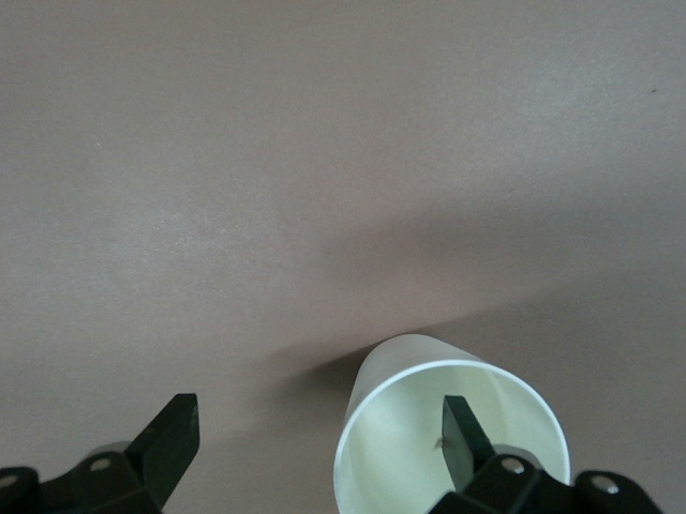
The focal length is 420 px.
To bring the tool in line with the white cup, nudge it right.
The white cup is at a depth of 198 mm.
The TCP, moving up or down in the tool frame to center on the white cup, needs to go 38 mm down.
